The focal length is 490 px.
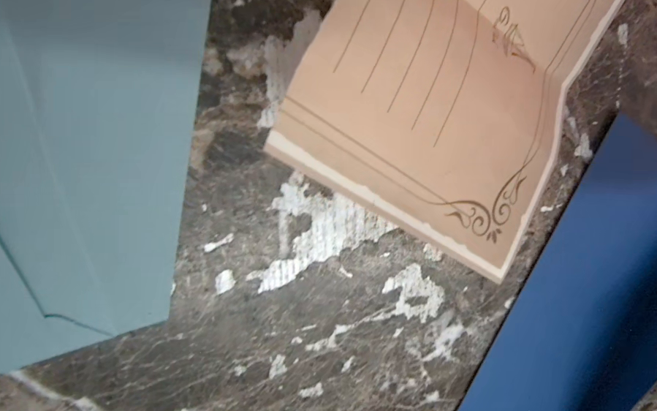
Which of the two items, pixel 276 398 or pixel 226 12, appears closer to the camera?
pixel 226 12

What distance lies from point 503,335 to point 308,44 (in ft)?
0.590

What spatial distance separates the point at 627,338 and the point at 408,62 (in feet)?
0.763

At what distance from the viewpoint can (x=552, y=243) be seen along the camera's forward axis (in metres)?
0.250

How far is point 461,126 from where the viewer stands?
190mm

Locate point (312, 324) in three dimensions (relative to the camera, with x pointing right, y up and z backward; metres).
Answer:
(-0.005, -0.049, -0.228)

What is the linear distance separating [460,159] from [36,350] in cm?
16.4

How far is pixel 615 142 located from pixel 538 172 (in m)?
0.070

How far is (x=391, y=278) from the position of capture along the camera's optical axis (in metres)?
0.230

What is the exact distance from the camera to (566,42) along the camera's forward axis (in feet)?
0.690

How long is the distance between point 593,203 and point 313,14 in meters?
0.178

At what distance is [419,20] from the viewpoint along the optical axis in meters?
0.182

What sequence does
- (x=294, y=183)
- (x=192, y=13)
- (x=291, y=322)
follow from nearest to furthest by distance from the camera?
(x=192, y=13) < (x=294, y=183) < (x=291, y=322)

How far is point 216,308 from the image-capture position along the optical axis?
8.37 inches

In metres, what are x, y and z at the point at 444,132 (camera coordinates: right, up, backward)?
(0.047, 0.027, -0.188)

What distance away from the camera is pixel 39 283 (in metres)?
0.189

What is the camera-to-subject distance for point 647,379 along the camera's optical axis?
10.01 inches

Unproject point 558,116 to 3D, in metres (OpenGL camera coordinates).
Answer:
(0.109, 0.039, -0.213)

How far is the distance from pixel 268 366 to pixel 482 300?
4.32 inches

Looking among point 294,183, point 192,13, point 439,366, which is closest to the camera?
point 192,13

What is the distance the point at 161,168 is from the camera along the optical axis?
0.187 meters

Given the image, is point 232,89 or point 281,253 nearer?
point 232,89

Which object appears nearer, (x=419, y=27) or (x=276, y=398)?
(x=419, y=27)
